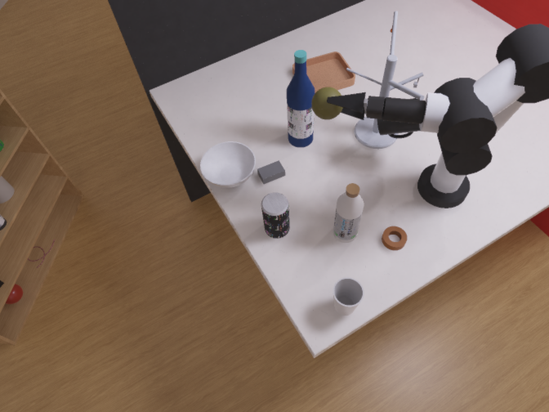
How much distance separates the camera from the bottle at <348, 214> in cm? -> 93.8
The ball at <323, 105> to the bottle at <348, 214>, how far in cm? -> 25.3
what depth is the bowl at <228, 164> at
Use cm. -> 120.5
Need depth of point <279, 199> from the camera. Use cm. -> 98.9
distance point <416, 302> and point <500, 244>
Use cm. -> 47.5
What depth does the camera see the ball at <323, 105> at in cm? -> 83.6
Between point <341, 187> and point <416, 302>, which is nearer the lens? -> point <341, 187>
Tell me the distance between the bowl at <228, 164> and point <341, 187>. Use cm. -> 33.2
